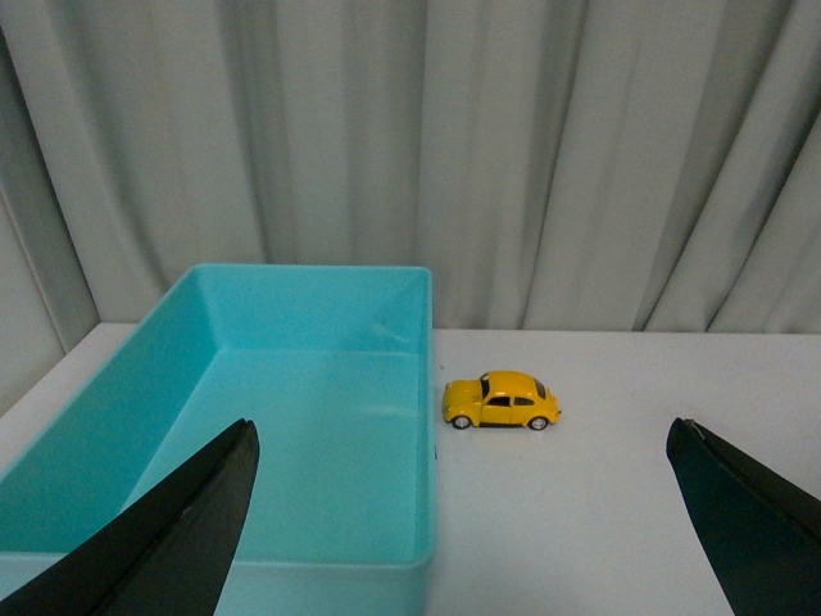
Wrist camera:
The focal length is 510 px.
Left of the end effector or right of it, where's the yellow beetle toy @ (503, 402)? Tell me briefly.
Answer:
My answer: right.
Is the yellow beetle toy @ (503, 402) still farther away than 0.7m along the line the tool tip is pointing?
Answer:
no
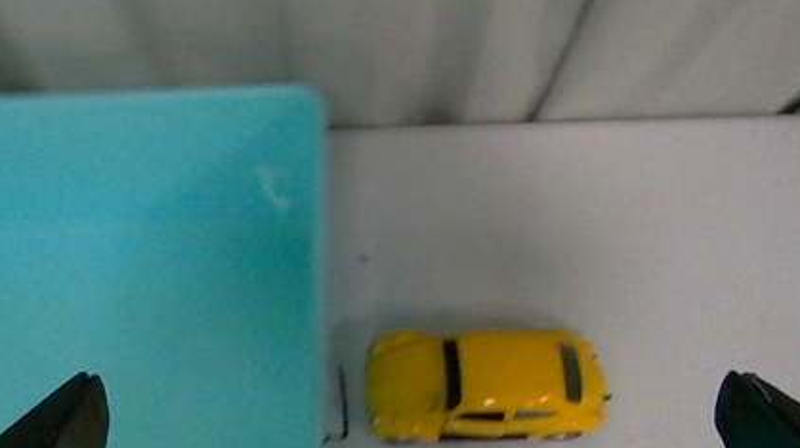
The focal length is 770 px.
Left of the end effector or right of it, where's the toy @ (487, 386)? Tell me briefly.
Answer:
My answer: right.
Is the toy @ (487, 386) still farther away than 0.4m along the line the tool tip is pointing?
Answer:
no
